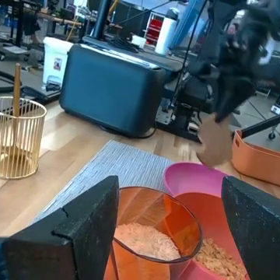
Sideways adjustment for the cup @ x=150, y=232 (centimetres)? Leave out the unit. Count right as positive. -0.9
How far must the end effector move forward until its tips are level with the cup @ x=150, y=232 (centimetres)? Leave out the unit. 10.7
